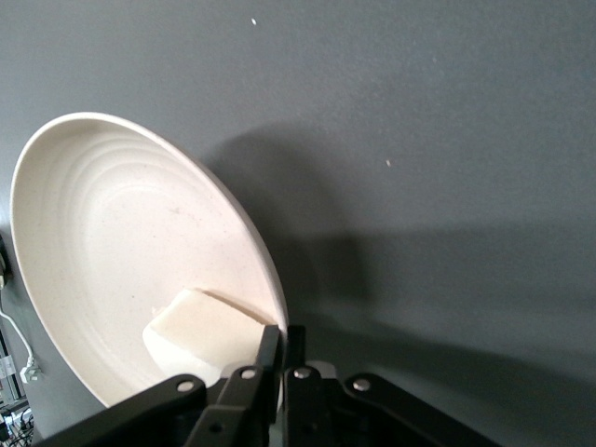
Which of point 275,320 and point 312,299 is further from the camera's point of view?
point 312,299

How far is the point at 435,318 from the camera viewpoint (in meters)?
0.15

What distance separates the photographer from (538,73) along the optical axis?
11.0cm

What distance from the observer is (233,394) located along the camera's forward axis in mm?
107

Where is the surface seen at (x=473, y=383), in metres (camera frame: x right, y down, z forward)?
(0.071, 0.065, 0.146)

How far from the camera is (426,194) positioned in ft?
0.46

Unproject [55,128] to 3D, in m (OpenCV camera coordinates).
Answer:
(-0.107, -0.042, 0.156)

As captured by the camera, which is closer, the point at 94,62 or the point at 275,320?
the point at 275,320

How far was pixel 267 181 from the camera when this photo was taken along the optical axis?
19.6 centimetres

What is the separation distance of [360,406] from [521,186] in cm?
8.8

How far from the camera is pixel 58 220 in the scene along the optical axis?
200 mm

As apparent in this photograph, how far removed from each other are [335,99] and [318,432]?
0.13 metres

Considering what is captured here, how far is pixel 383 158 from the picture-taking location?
0.491 feet

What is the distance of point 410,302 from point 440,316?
13mm

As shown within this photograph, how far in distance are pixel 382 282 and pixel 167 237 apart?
4.43 inches

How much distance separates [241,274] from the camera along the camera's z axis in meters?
0.17

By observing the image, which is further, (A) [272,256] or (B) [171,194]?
(A) [272,256]

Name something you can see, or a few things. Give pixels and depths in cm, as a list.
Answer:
- bun (199, 336): 16.2 cm
- plate (121, 242): 20.5 cm
